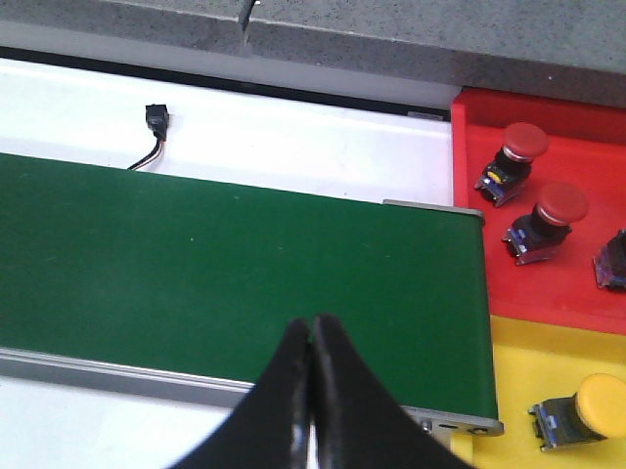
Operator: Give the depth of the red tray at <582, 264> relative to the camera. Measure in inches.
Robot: ~16.8 in
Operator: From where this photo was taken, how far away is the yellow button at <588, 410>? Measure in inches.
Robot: ~11.3 in
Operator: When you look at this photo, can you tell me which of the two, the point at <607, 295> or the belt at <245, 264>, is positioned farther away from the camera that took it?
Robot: The point at <607, 295>
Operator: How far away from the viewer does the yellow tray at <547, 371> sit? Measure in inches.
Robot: ~14.6 in
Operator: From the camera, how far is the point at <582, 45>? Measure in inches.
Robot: ~17.8 in
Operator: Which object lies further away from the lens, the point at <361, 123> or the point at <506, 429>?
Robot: The point at <361, 123>
